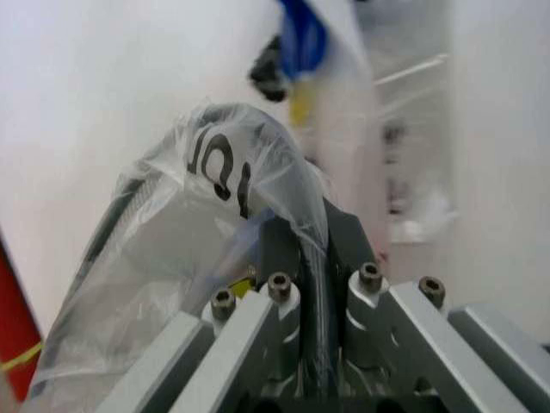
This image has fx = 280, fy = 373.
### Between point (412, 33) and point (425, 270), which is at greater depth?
point (425, 270)

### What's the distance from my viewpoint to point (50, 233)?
577 mm

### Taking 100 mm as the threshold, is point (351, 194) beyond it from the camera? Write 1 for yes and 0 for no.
1

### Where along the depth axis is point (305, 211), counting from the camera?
111 mm

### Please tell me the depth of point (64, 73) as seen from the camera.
480 mm

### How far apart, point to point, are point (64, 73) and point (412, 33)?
551 mm

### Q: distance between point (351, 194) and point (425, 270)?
171 mm

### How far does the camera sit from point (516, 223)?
348 mm

